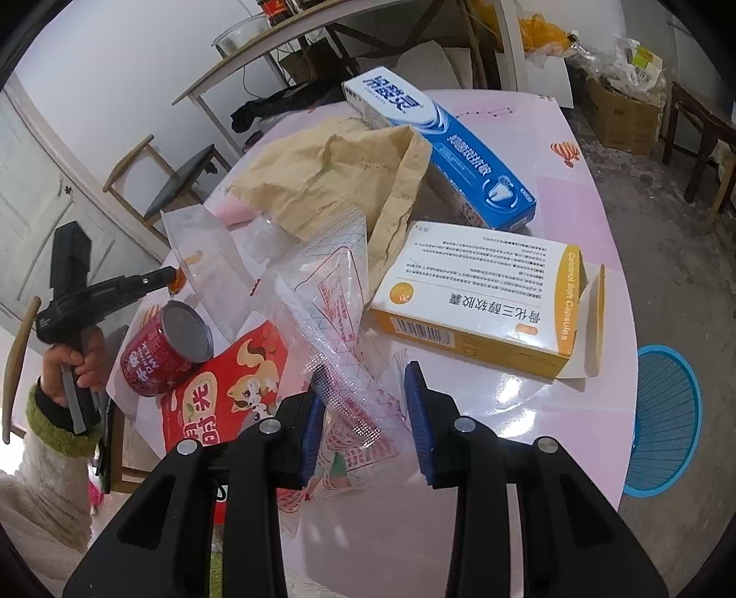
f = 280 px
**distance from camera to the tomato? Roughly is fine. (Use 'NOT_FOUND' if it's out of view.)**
NOT_FOUND

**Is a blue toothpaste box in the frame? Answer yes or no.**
yes

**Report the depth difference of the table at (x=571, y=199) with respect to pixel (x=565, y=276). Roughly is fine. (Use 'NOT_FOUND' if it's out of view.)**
6 cm

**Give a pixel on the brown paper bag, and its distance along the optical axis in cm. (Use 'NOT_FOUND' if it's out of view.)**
(x=340, y=180), 20 cm

